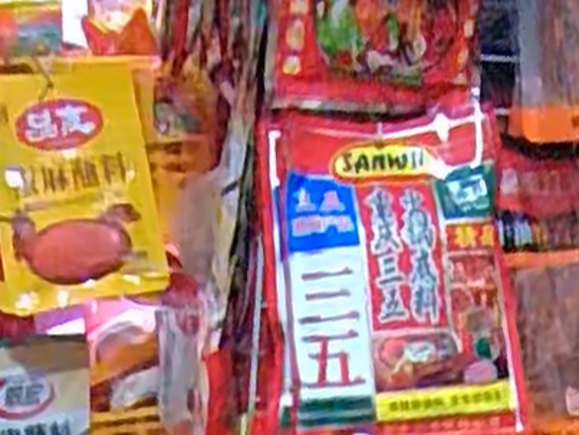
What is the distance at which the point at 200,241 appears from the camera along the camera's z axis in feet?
3.313

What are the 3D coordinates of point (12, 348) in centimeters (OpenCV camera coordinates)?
(-29.6, 14.1, 115.5)

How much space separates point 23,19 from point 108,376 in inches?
16.32

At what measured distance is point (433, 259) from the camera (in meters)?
0.749

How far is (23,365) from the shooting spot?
116.2 cm

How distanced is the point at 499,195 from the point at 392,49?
0.136 metres

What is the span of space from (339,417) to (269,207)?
6.42 inches

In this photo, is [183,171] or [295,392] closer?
[295,392]

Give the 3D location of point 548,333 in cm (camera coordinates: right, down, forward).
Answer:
(19.9, 9.0, 80.1)

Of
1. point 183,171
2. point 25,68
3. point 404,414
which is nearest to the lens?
point 404,414

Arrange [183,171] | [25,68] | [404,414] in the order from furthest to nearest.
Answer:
[183,171] → [25,68] → [404,414]

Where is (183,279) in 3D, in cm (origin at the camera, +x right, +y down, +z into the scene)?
(-10.7, 6.3, 107.9)

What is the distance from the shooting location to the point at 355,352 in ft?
2.415

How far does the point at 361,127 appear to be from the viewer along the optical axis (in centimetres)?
79.1

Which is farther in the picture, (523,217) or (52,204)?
(52,204)

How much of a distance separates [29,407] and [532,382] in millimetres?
626

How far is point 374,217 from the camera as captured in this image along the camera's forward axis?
0.759 m

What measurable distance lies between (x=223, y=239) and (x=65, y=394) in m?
0.393

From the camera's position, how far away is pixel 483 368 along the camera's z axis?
76.0 cm

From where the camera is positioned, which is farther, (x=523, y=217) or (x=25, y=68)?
(x=25, y=68)

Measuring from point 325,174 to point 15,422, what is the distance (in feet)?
1.946

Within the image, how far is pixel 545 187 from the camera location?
0.817 metres

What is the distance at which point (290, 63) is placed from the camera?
0.780 metres
